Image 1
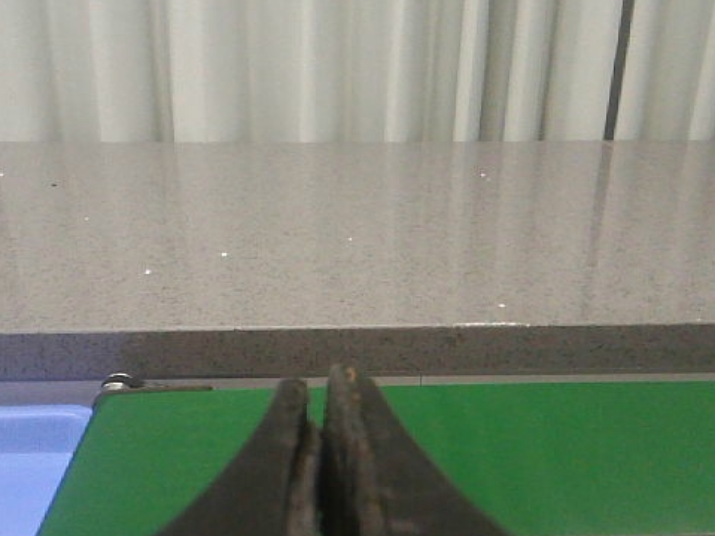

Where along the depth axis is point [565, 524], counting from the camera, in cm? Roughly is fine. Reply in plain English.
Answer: Depth: 39 centimetres.
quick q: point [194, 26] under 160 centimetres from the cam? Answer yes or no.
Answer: Yes.
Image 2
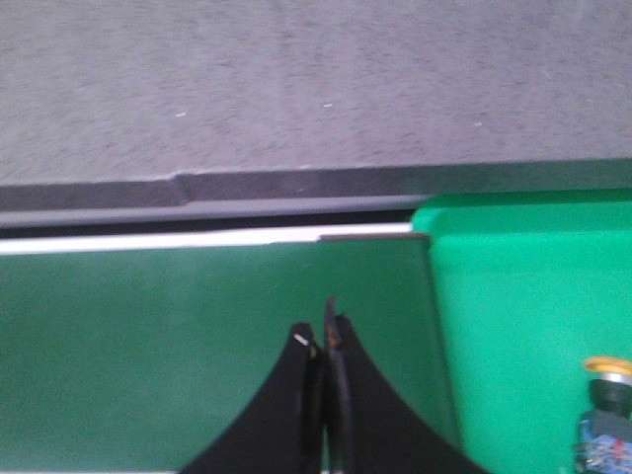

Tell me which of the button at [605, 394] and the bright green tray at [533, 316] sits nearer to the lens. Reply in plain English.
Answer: The button, I think.
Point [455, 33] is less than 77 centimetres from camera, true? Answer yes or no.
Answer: Yes.
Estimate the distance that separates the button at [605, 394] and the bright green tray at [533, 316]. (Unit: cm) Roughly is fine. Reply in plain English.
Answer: My estimate is 7 centimetres.
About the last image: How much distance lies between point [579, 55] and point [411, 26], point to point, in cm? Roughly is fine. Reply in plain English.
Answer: Around 14 centimetres, point to point.
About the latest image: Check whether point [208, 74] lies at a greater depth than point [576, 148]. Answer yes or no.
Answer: Yes.
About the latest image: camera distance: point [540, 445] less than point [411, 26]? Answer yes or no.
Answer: Yes.
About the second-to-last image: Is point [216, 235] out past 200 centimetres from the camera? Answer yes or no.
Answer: No.
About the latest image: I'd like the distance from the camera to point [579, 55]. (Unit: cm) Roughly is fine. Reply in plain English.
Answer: Point [579, 55] sits about 40 centimetres away.
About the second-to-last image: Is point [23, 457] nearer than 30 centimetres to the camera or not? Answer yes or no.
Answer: No.
